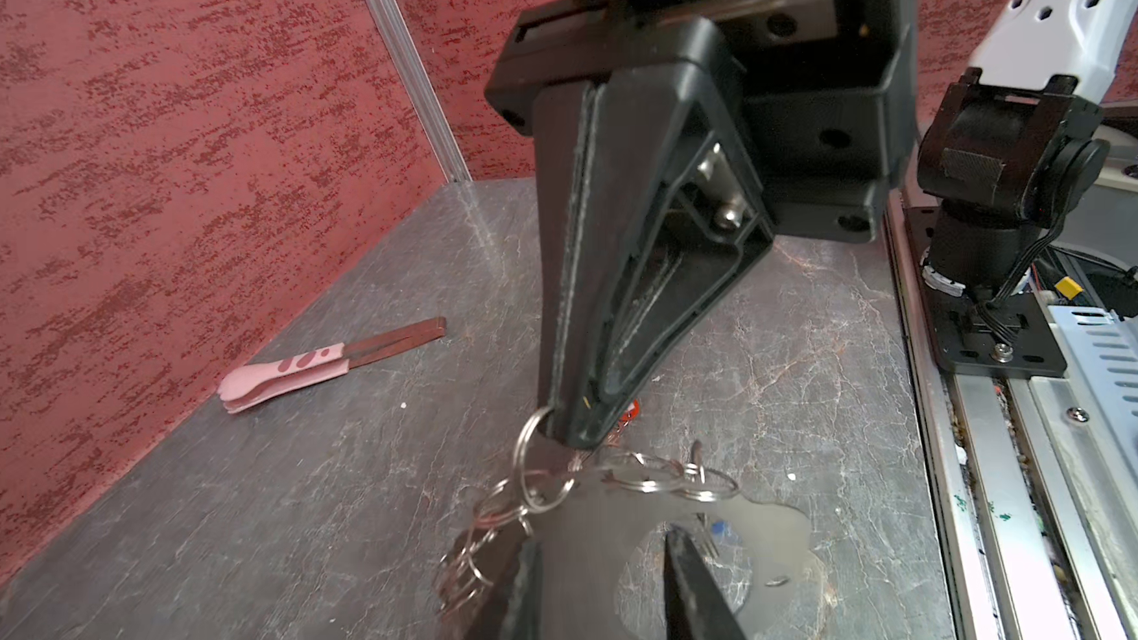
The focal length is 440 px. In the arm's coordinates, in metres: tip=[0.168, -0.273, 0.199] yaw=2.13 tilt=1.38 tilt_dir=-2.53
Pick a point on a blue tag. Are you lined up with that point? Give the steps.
Blue tag: at (722, 530)
Where the gripper would land if lowered vertically: below the picture
Offset right in the picture ≈ 0.034 m
Offset up in the picture ≈ 0.093 m
Picture right, in the arm's axes = (cos(yaw), sin(yaw)) = (cos(2.13), sin(2.13)) = (-0.531, 0.848)
Picture up, in the arm's axes = (-sin(yaw), cos(yaw)) = (-0.848, -0.531)
Move = offset right · picture right + offset up · picture up = 0.034 · (-0.531, 0.848) + 0.093 · (-0.848, -0.531) = (-0.097, -0.021) m
Goal = tip + move = (0.168, -0.273) + (-0.097, -0.021) = (0.071, -0.294) m
Length of the move = √((-0.097)² + (-0.021)²) = 0.099 m
Lined up (within 0.02 m)? 0.099 ≥ 0.02, so no
